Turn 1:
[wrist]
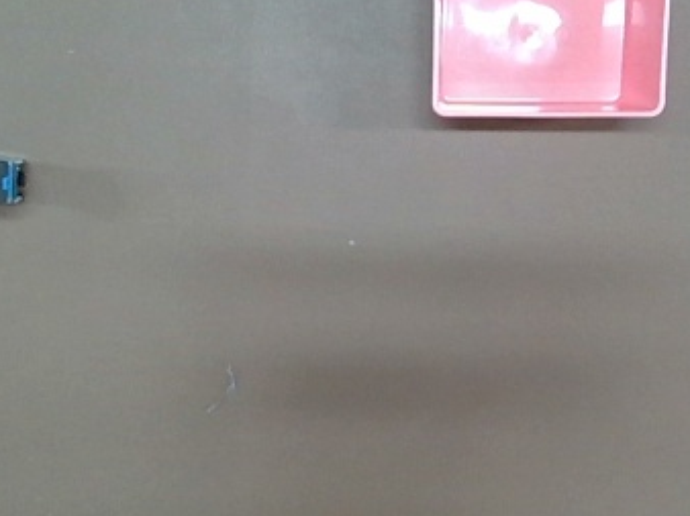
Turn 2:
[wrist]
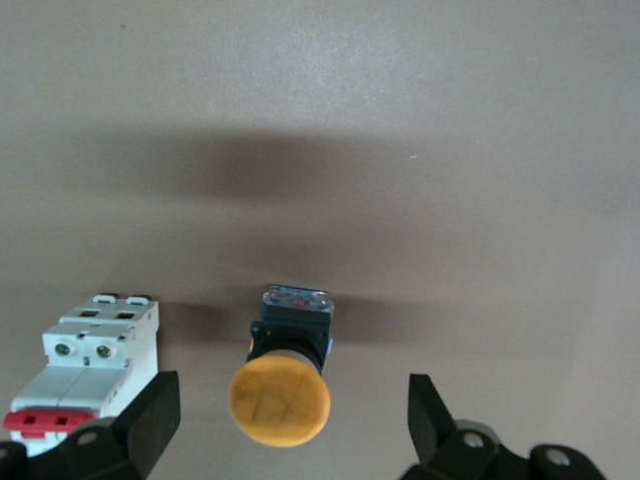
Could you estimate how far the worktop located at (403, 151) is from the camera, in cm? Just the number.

19.7

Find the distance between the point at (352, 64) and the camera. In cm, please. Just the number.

18.4

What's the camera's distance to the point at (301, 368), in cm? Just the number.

14.2

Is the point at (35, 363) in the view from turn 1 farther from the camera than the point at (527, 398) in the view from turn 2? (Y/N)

Y

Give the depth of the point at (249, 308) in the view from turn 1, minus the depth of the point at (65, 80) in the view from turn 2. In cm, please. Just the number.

41.3

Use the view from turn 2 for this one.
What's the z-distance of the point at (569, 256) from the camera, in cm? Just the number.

21.8

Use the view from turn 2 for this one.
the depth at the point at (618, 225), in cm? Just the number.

21.4

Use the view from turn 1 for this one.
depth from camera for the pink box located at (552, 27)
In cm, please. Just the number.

54.2

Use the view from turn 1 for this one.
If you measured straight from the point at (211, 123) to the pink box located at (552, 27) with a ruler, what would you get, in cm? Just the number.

24.8

